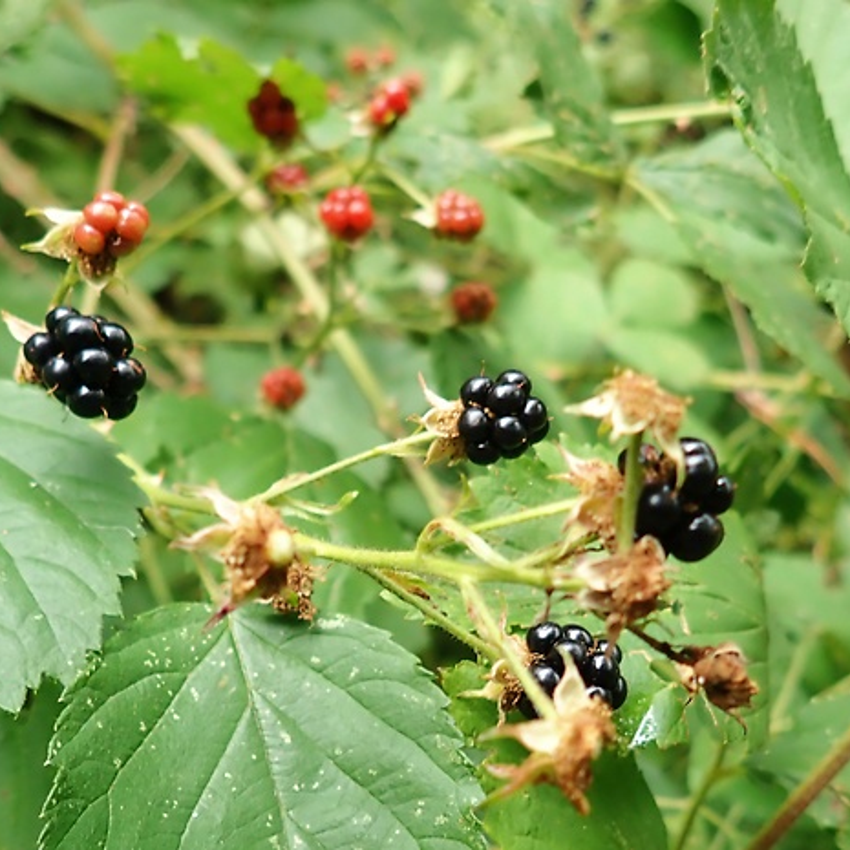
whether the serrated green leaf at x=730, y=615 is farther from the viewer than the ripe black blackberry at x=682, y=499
yes
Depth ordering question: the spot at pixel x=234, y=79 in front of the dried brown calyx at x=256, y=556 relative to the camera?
no
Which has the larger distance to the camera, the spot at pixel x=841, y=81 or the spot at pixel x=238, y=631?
the spot at pixel x=841, y=81
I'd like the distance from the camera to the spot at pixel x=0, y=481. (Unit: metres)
0.193 m
